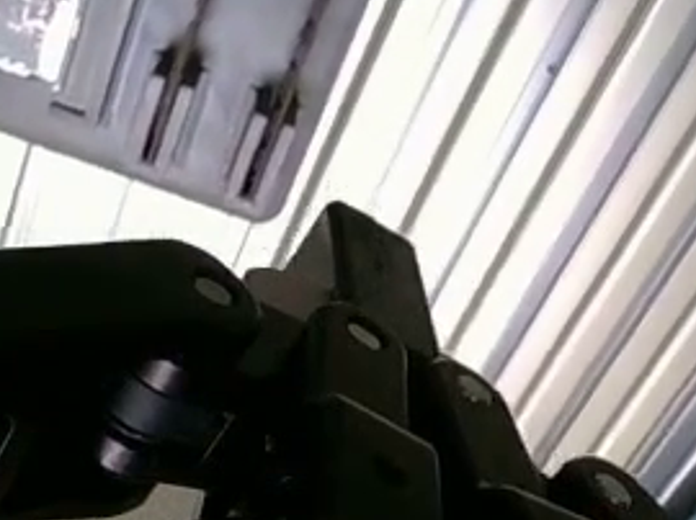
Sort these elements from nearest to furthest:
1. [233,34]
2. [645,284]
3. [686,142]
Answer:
1. [233,34]
2. [686,142]
3. [645,284]

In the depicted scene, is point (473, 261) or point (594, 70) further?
point (473, 261)

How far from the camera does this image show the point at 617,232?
1.288 feet

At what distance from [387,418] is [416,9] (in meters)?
0.266

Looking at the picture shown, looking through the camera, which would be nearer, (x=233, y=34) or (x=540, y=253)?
(x=233, y=34)

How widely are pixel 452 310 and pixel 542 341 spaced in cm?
4.0

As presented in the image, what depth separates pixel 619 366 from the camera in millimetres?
420

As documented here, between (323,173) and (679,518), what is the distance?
8.92 inches

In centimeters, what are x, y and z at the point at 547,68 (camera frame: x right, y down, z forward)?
(6.9, -6.7, 36.3)

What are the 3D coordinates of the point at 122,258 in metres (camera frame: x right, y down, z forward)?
(-0.024, 0.000, 0.109)

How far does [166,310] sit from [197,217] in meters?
0.286

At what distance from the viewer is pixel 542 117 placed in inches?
14.62

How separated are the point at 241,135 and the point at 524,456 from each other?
0.852 ft

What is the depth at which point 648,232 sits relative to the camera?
0.393 metres

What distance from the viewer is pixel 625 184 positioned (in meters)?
0.383

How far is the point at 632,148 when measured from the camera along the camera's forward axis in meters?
0.377

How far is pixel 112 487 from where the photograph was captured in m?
0.105

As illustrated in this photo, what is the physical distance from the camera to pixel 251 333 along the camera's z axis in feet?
0.370

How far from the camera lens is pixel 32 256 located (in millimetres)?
102

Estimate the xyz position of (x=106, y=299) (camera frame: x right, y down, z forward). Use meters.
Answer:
(-0.024, 0.004, 0.101)

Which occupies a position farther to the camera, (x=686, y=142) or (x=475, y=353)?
(x=475, y=353)

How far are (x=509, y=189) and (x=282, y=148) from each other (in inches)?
3.59

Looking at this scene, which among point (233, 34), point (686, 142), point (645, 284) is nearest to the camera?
point (233, 34)
